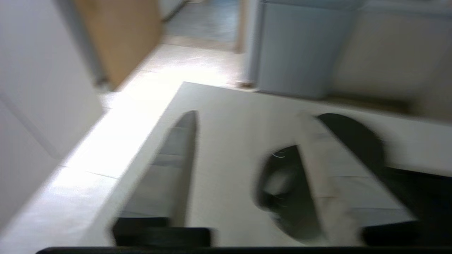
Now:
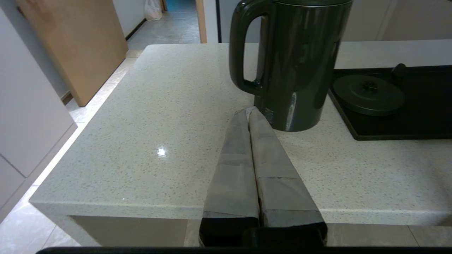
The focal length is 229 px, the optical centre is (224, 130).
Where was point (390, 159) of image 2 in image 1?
out of view
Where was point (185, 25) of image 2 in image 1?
[224, 14]
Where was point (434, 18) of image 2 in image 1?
out of view
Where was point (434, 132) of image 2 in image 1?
out of view
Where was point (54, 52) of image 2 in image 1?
[94, 40]
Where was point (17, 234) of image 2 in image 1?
[45, 209]
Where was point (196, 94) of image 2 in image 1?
[218, 162]
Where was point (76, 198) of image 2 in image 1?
out of view
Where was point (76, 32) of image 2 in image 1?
[117, 19]
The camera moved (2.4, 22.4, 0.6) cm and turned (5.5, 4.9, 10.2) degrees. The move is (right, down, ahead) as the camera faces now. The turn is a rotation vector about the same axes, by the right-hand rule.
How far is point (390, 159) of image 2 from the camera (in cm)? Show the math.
In image 1: out of view, so can't triangulate
Estimated depth ≈ 38.4 cm
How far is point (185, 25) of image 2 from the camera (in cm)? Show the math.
In image 1: (224, 14)
Lens distortion: small
Without the rotation = (224, 14) rotated by (-5.5, -4.9, -10.2) degrees = (187, 43)
Parallax in y = 43 - 25 = 18 px
Pixels from centre = 43 - 130 = -87 px
Depth = (focal length · move down - pixels from centre · move ahead) / parallax = (229 · 22.4 - (-87) · 0.6) / 18 = (5129.6 - (-52.2)) / 18 = 5181.8 / 18 = 287.9 cm
